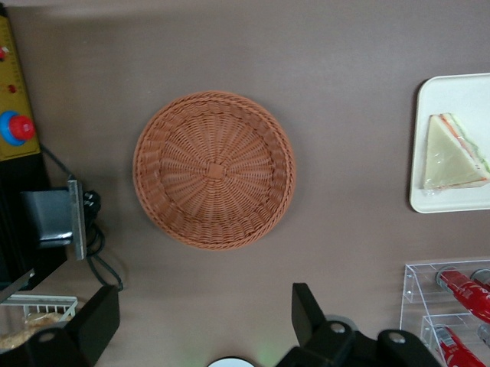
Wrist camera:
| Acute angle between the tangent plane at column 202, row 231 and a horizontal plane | 51° |
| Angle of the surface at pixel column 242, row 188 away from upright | 88° |
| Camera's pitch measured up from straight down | 13° |
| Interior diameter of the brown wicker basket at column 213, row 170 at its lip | 11 inches |
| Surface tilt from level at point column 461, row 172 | 54° |
